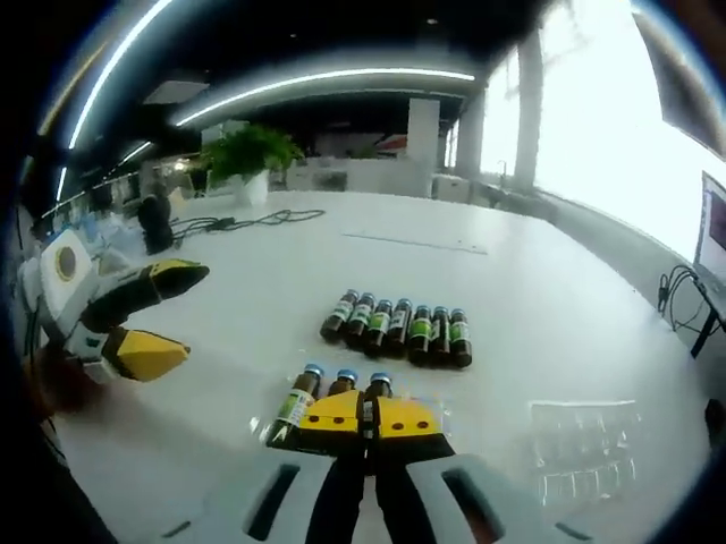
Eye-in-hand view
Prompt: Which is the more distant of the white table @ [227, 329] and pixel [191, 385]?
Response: the white table @ [227, 329]

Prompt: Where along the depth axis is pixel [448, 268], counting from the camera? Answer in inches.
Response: 13.9 inches

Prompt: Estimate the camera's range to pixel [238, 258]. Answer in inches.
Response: 13.9 inches

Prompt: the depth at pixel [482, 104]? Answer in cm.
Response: 287.0 centimeters

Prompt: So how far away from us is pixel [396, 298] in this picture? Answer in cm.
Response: 27.5 centimeters

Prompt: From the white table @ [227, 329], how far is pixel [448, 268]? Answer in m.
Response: 0.308 meters

